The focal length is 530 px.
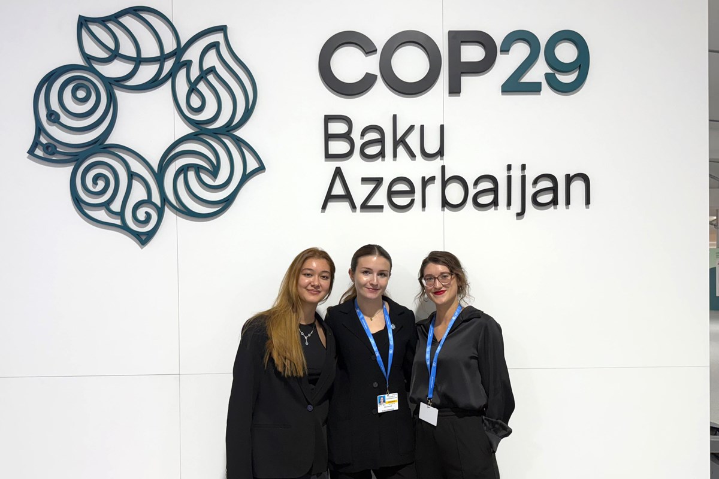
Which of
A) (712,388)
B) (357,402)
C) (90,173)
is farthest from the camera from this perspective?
(712,388)

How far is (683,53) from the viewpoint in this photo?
121 inches

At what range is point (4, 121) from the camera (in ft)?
9.80

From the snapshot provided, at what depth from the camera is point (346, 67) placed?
3.02m

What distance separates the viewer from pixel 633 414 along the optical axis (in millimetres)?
3078

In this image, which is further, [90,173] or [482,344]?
[90,173]

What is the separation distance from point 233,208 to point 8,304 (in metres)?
1.38

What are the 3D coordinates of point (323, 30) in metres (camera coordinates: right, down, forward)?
(-0.20, -1.19, 3.02)

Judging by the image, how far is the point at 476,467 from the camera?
2.44 meters

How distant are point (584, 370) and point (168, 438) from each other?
2416 millimetres

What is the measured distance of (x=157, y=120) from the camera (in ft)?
9.83

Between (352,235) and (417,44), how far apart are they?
3.79 feet

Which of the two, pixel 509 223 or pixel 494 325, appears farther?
pixel 509 223

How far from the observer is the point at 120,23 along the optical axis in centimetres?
297

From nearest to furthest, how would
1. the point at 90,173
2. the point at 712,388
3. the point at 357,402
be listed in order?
the point at 357,402 → the point at 90,173 → the point at 712,388

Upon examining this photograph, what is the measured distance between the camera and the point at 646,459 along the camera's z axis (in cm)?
308

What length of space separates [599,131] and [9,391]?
12.1ft

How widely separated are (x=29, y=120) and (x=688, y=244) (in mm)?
3850

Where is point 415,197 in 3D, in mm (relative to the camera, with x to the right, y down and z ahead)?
(321, -242, 3037)

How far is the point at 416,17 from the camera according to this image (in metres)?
3.03

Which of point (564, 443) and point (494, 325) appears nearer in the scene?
point (494, 325)

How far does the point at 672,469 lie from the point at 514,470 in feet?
3.04

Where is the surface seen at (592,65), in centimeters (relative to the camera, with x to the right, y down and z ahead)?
(135, -101, 307)
